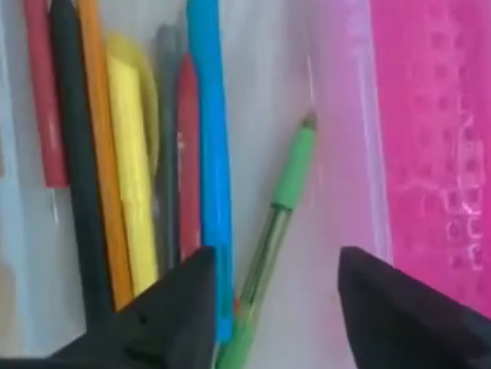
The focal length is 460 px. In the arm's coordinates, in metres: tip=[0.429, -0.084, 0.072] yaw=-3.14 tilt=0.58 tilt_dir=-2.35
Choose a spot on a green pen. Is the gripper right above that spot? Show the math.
Green pen: pixel (280, 217)
Spot straight below the gripper: (185, 241)
Gap right in the picture ~ 0.041 m
Gap up in the picture ~ 0.008 m
Picture right, in the arm's axes = (cos(yaw), sin(yaw)) = (cos(-3.14), sin(-3.14)) = (-1.000, -0.002)
Picture up, in the arm's axes = (-sin(yaw), cos(yaw)) = (0.002, -1.000)
Move = gap right * picture right + gap up * picture up = 0.041 * (-1.000, -0.002) + 0.008 * (0.002, -1.000) = (-0.041, -0.008) m
Target = tip + move = (0.429, -0.084) + (-0.041, -0.008) = (0.388, -0.092) m
Length of the move = sqrt((-0.041)**2 + (-0.008)**2) = 0.042 m
Lined up (within 0.02 m)? 0.042 >= 0.02, so no
